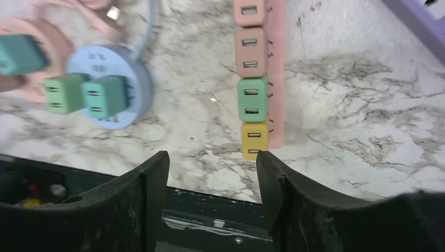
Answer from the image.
**Question:** Relative to the fingertips, is the pink power strip at <276, 68> or the yellow plug at <255, 137> nearer?
**Answer:** the yellow plug

**Question:** What depth would a depth sensor at the camera report for the green plug at <252, 100>?
**Answer:** 8.1 inches

**Question:** Side offset from my fingertips to the green plug at <252, 100>?
**Answer:** right: 1.3 inches

